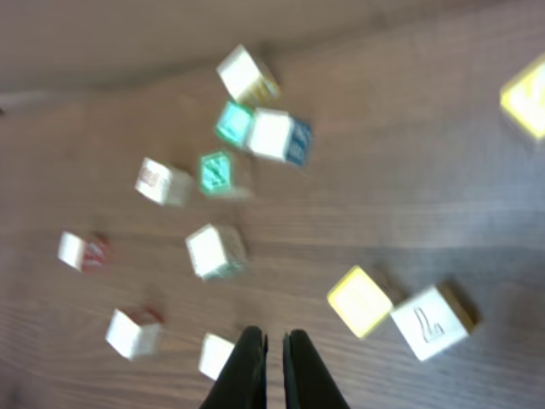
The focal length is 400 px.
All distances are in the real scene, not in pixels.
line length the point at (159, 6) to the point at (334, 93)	0.150 m.
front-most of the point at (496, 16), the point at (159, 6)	The point at (496, 16).
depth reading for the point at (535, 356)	0.207 m.
